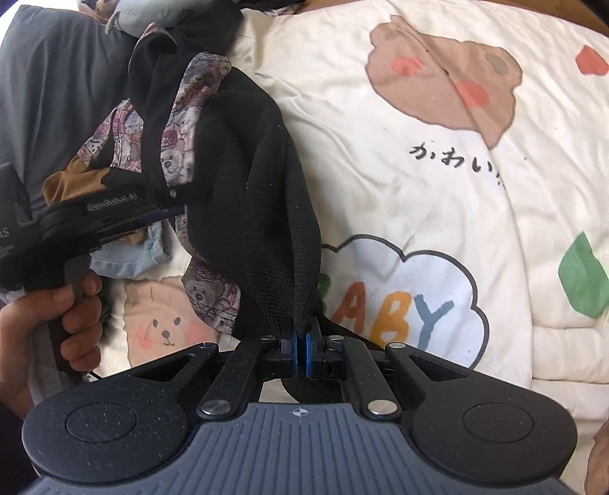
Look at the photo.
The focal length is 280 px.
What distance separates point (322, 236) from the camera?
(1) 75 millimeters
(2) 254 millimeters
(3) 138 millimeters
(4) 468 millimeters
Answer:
2
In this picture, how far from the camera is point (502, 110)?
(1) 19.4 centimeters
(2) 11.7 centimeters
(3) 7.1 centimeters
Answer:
1
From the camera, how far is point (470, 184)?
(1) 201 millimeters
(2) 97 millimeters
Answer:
1
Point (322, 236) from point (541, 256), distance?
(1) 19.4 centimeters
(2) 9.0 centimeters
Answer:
1
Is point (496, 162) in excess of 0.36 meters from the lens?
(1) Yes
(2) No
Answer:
2
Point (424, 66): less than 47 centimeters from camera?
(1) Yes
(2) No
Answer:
1
